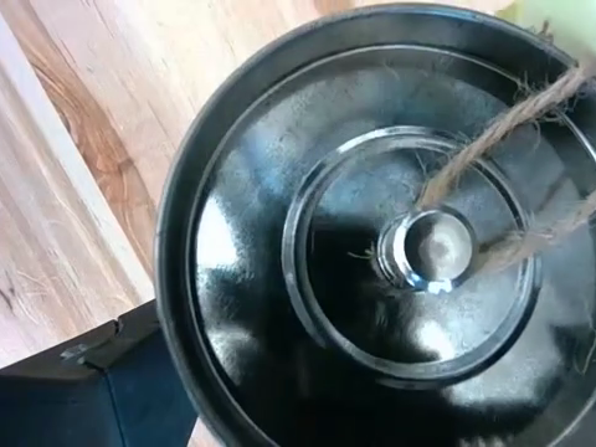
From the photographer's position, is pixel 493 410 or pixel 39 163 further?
pixel 39 163

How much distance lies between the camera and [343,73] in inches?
2.82

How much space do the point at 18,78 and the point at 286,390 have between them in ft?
0.529

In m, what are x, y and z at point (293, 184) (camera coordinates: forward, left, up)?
(0.073, 0.001, 0.007)

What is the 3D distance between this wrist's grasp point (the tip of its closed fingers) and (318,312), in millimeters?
40

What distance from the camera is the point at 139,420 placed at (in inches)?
2.66

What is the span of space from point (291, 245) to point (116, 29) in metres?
0.134

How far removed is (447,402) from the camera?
2.72 inches

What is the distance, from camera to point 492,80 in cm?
6.9

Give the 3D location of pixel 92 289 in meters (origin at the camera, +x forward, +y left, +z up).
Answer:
(0.164, 0.079, -0.026)

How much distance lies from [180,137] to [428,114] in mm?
113

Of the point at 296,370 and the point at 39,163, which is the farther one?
the point at 39,163

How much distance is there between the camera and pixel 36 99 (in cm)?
16.2

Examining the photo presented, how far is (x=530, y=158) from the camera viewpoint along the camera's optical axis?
68mm

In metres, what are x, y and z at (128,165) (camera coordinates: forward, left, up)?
(0.161, 0.064, 0.022)

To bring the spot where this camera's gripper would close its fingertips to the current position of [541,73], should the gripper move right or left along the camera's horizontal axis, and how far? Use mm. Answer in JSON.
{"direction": "right", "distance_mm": 22}

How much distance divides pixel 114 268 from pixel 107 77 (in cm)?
7.3

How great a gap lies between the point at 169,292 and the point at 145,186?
0.105m

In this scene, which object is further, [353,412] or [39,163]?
[39,163]

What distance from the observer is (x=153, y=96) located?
0.160 meters

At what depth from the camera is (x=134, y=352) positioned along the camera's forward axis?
66 millimetres

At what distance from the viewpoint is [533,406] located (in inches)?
2.63

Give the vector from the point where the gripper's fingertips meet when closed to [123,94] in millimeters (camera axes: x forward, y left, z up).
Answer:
(53, 87, 69)

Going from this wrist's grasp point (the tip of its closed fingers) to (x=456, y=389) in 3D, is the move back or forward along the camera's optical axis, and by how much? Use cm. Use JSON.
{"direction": "back", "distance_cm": 3.9}

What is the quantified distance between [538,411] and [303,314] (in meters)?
0.045
